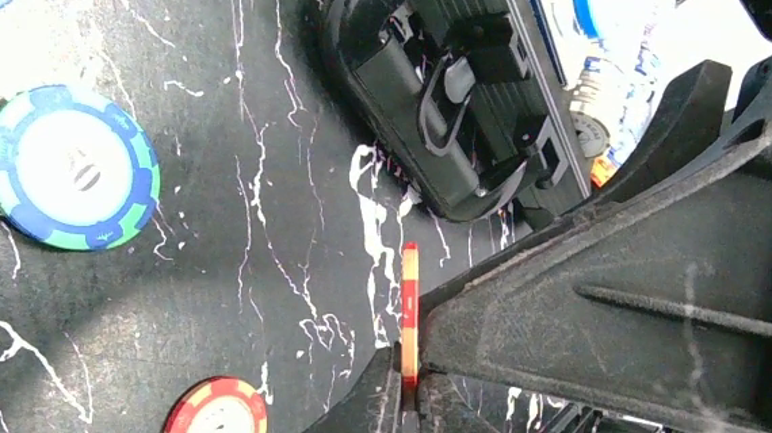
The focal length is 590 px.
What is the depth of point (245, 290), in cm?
20.0
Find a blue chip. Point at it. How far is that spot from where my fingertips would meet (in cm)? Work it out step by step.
Where the fingertips would meet: at (408, 365), depth ≈ 14.9 cm
Blue chip: at (71, 171), depth ≈ 14.3 cm
Ahead = object depth - fingertip depth = 14.3 - 14.9 = -0.6 cm
Right of the fingertips ≈ -8.3 cm
Down from the fingertips ≈ -4.8 cm
Distance = sqrt(ahead^2 + right^2 + down^2) = sqrt((-0.6)^2 + (-8.3)^2 + (-4.8)^2) = 9.6 cm
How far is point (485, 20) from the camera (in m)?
0.238
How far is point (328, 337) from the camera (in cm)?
23.8
